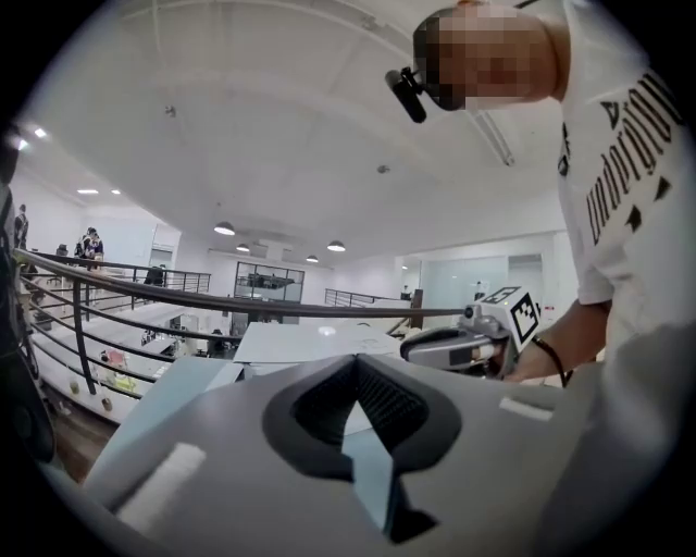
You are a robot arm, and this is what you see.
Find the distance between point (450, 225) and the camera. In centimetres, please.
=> 296.1 centimetres.
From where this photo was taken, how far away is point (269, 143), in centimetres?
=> 233.4 centimetres.
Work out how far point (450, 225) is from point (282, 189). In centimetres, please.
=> 408.8 centimetres.
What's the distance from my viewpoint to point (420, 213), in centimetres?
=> 355.1 centimetres.
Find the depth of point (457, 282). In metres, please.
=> 4.343 metres.
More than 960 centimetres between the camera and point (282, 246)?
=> No.
